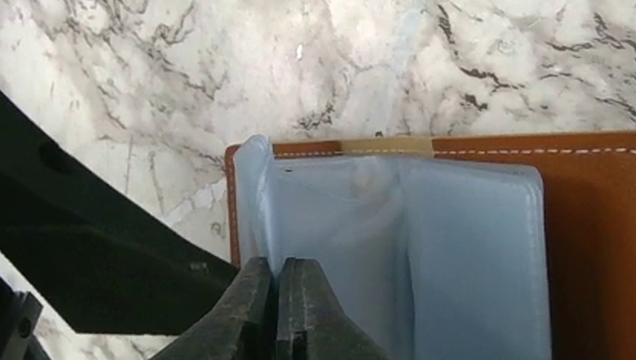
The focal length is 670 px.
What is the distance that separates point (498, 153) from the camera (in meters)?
0.132

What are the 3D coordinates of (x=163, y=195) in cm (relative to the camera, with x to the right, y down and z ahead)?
(-6.2, 0.6, 26.4)

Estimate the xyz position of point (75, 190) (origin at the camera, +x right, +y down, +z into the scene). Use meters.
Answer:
(-0.057, 0.003, 0.156)

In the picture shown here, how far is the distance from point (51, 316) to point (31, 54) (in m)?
0.140

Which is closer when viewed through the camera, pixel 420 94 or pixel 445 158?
pixel 445 158

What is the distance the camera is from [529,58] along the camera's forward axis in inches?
5.85

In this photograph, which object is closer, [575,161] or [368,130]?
[575,161]

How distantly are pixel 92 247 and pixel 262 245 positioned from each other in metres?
0.043

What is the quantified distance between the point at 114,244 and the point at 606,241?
10.7 cm

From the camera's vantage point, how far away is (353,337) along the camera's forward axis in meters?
0.095

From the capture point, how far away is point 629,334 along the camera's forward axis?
0.106 metres

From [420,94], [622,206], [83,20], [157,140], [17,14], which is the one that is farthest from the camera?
[17,14]

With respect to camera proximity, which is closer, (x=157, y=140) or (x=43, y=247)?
(x=43, y=247)

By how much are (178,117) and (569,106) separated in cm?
15.2

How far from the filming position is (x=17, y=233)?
15.8 centimetres

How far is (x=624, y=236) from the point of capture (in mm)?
109

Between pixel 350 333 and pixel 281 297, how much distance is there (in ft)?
0.088

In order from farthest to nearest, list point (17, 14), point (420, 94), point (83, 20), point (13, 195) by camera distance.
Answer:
point (17, 14)
point (83, 20)
point (420, 94)
point (13, 195)

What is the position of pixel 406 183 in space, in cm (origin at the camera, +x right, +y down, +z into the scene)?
(1.9, 0.1, 14.4)

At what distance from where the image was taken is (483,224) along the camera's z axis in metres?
0.123

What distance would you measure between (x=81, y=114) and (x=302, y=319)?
24.0 centimetres

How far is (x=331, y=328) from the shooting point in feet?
0.325

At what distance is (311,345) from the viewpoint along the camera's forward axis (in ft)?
0.303
